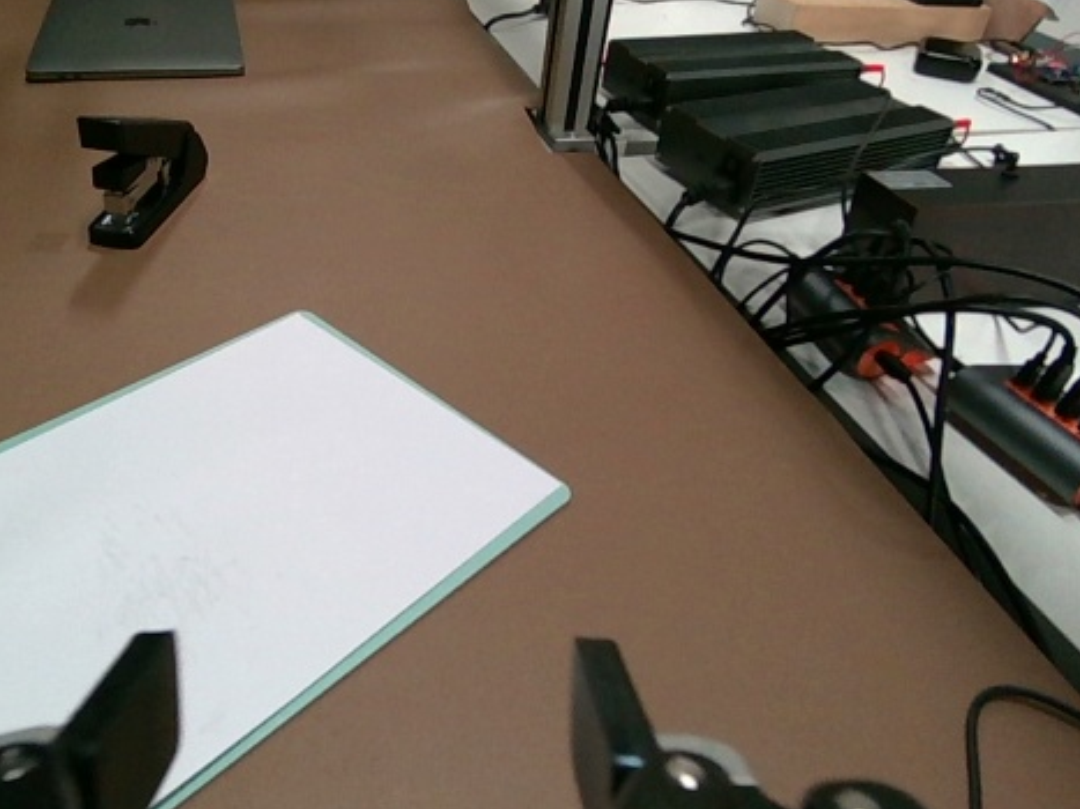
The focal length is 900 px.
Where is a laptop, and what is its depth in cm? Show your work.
Position in the image: (123, 33)
Opposite edges: (38, 33), (237, 33)
Span in the image = 237 - 38 = 199 px
Physical span ≈ 21.2 cm
Distance from the camera = focal length · physical span / span in the image = 900 · 21.2 / 199 = 95.9 cm
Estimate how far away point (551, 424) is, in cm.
49.9
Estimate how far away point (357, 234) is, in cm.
66.3
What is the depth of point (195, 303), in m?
0.574
